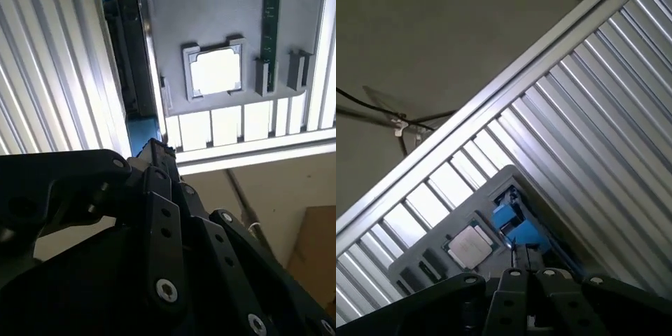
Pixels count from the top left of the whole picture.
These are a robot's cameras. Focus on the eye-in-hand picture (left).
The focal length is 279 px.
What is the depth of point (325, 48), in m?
0.292
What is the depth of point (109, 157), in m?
0.111
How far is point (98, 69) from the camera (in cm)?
31.0
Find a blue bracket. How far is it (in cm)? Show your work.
Position in the image: (144, 130)
Endpoints: (129, 137), (160, 132)
Size in the image = √((160 − 129)² + (137 − 132)²) = 31 px
Physical size ≈ 2.0 cm
Distance = focal length × physical size / size in the image = 279 × 2.0 / 31 = 18.0 cm
